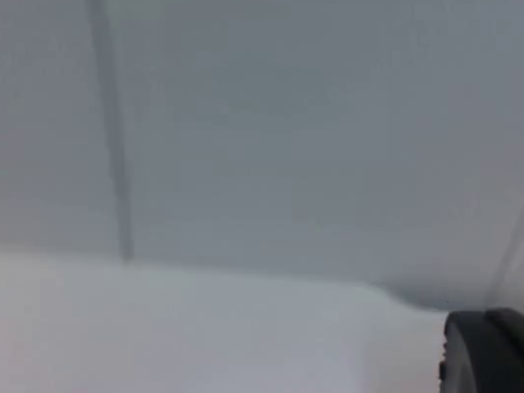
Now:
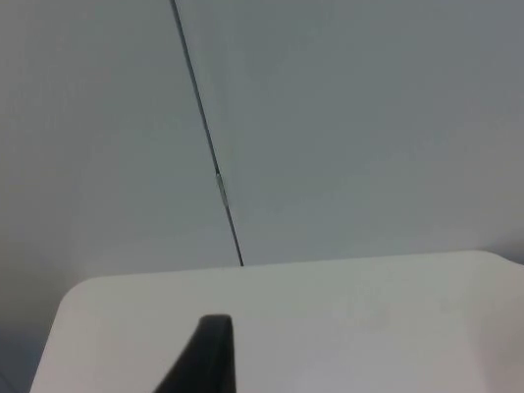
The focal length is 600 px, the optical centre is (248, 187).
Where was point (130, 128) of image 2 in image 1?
[25, 77]
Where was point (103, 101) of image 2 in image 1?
[1, 39]
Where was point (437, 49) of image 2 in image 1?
[362, 60]
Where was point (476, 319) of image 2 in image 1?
[351, 349]
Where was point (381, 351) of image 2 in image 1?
[252, 368]
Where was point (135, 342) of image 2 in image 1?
out of view
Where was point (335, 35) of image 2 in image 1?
[266, 22]
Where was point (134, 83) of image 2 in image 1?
[42, 25]
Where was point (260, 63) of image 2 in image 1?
[184, 34]
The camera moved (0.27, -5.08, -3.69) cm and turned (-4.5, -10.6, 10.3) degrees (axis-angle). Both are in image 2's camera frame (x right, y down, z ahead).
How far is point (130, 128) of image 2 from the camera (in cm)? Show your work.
Match in image 1: (25, 77)
Lens distortion: small
With the camera's turn undone = (25, 77) rotated by (4.5, 10.6, -10.3) degrees = (122, 65)
Parallax in y = 65 - 128 = -63 px
Pixels from centre = 65 - 187 = -122 px
Depth = (focal length * move down - pixels from centre * move ahead) / parallax = (600 * (-5.08) - (-122) * (-3.69)) / (-63) = (-3048 - 450.18) / (-63) = -3498.18 / (-63) = 55.5 cm
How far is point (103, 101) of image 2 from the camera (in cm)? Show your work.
Match in image 1: (1, 39)
Lens distortion: small
With the camera's turn undone = (1, 39) rotated by (4.5, 10.6, -10.3) degrees = (94, 34)
Parallax in y = 34 - 101 = -67 px
Pixels from centre = 34 - 187 = -153 px
Depth = (focal length * move down - pixels from centre * move ahead) / parallax = (600 * (-5.08) - (-153) * (-3.69)) / (-67) = (-3048 - 564.57) / (-67) = -3612.57 / (-67) = 53.9 cm
